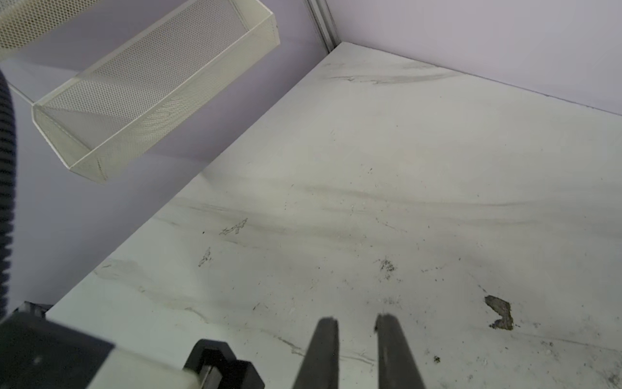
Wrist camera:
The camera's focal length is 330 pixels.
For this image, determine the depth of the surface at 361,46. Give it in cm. 65 cm
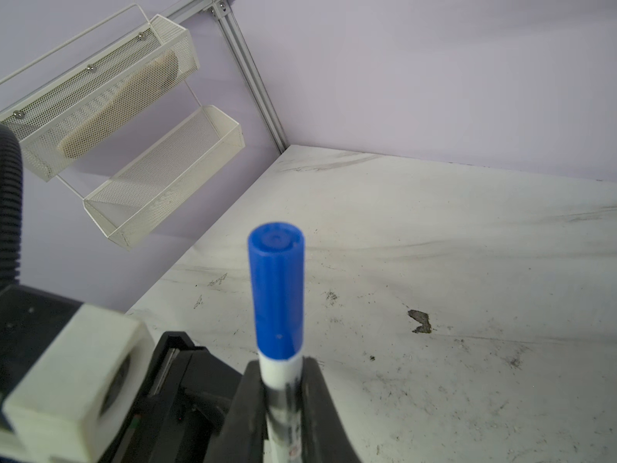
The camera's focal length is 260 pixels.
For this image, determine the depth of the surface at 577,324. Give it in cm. 29 cm
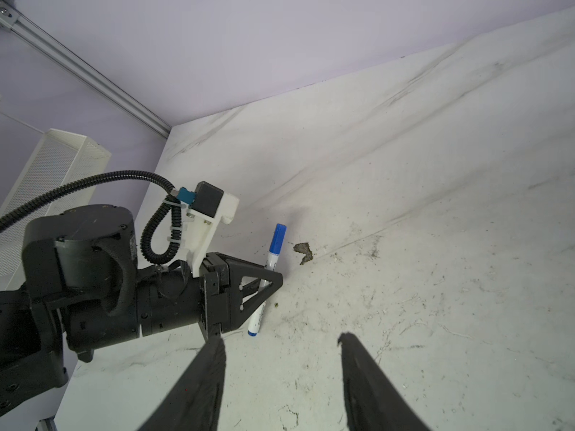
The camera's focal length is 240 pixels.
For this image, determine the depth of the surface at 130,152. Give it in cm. 65 cm
